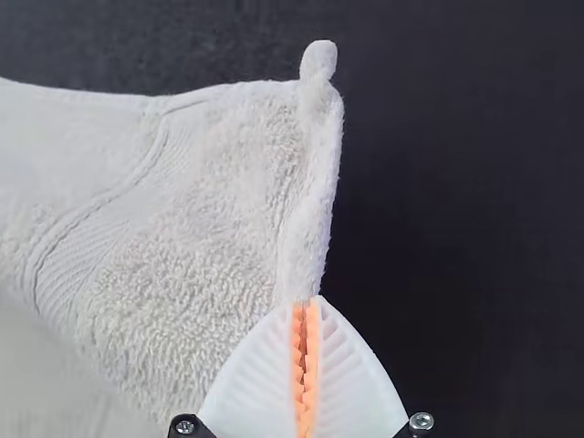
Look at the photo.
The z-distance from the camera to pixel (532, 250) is 17.3 cm.
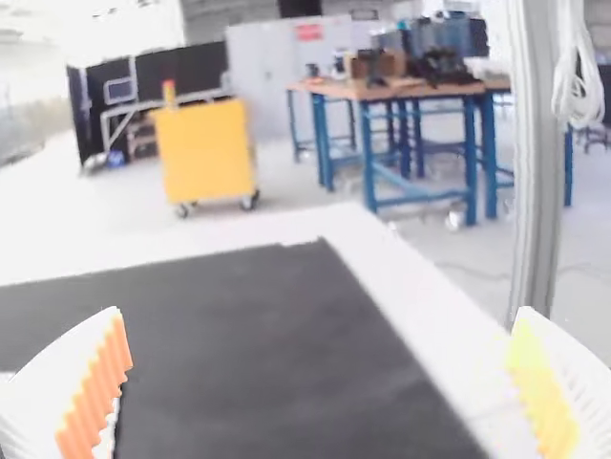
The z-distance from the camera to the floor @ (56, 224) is 399.1 cm.
